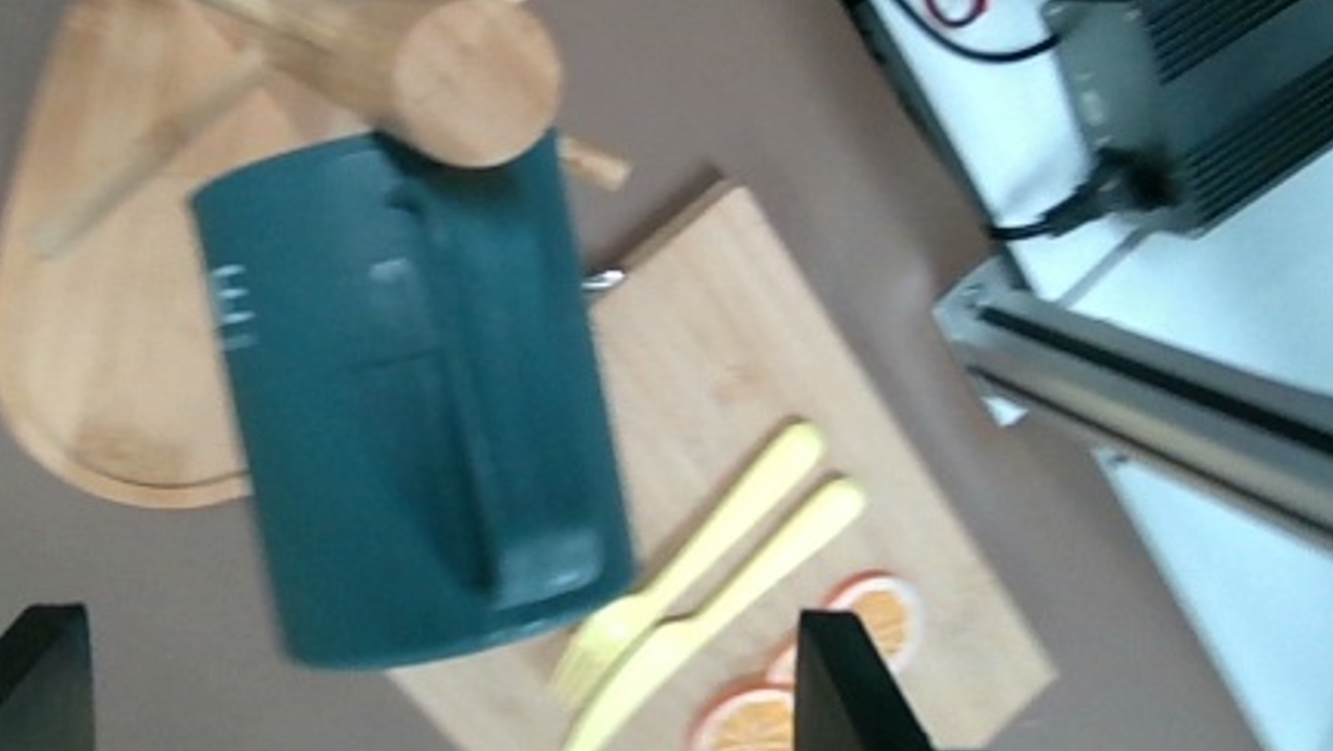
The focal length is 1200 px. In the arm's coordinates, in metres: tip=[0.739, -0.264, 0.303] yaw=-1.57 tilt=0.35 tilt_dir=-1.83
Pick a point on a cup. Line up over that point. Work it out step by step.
Cup: at (417, 417)
Going straight down, the gripper lands at: (364, 533)
Error right in the picture ≈ 0.010 m
Error up in the picture ≈ 0.022 m
Picture right, in the arm's axes = (cos(yaw), sin(yaw)) = (cos(-1.57), sin(-1.57)) = (0.001, -1.000)
Picture up, in the arm's axes = (-sin(yaw), cos(yaw)) = (1.000, 0.001)
Move = error right × picture right + error up × picture up = 0.010 × (0.001, -1.000) + 0.022 × (1.000, 0.001) = (0.022, -0.010) m
Goal = tip + move = (0.739, -0.264) + (0.022, -0.010) = (0.761, -0.274) m
Distance to move = √(0.022² + (-0.010)²) = 0.024 m
Lined up to begin with (within 0.02 m)? 0.024 ≥ 0.02, so no
